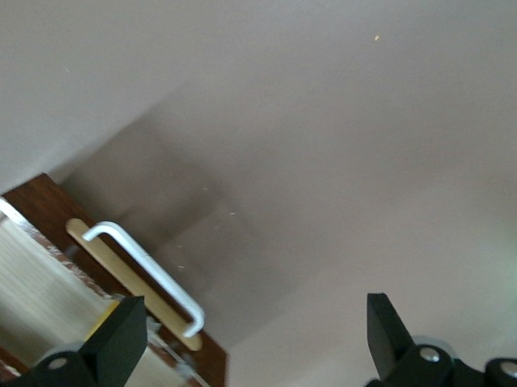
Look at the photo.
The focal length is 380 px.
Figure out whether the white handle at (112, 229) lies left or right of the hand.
Left.
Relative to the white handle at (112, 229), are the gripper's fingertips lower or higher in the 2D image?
Lower.
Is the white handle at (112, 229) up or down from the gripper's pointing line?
Down.
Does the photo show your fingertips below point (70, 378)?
No.
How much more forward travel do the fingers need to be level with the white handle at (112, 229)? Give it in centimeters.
About 22.7 centimeters.
